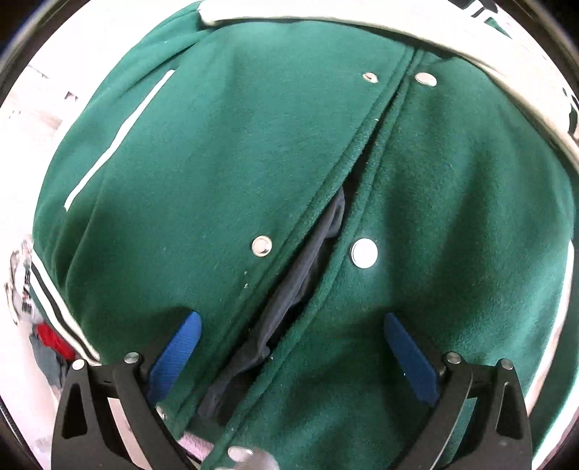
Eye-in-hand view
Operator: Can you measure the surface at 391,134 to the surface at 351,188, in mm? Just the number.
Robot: 41
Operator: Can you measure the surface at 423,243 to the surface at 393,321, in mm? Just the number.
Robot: 41
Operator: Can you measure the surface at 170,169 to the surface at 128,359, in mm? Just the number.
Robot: 117
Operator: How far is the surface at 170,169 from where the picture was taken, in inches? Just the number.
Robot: 5.0
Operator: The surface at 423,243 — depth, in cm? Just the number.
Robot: 9.7
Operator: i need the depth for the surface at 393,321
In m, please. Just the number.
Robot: 0.094
